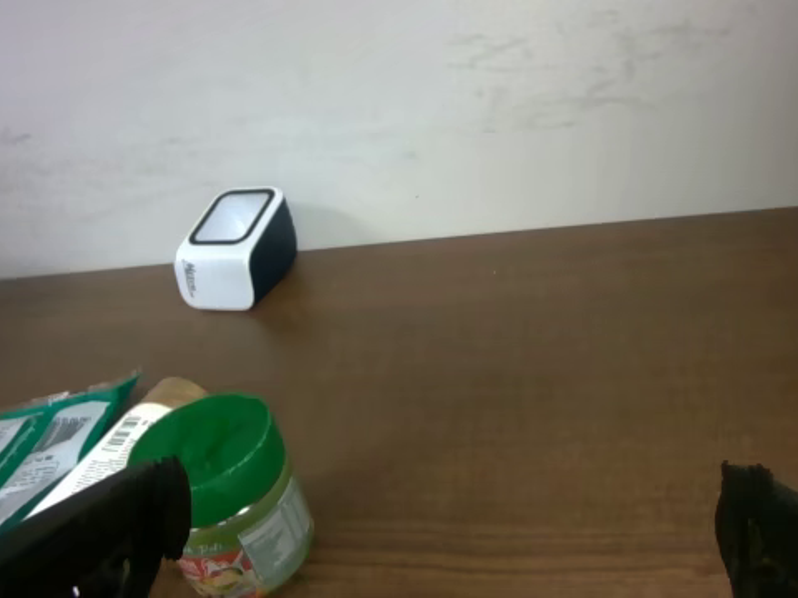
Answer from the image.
Operator: Teleop check: in the wrist view, should I jog up or down to line up with the jar seen at [251, 522], and how far? Measure in mm. Just the number. Use signs: + is up.
Robot: -122
Operator: Does the barcode seen at [122, 432] lie left or right of the jaws?
Robot: left
Operator: Which way to the jar seen at [251, 522] from the tool tip, left or right?
Robot: left
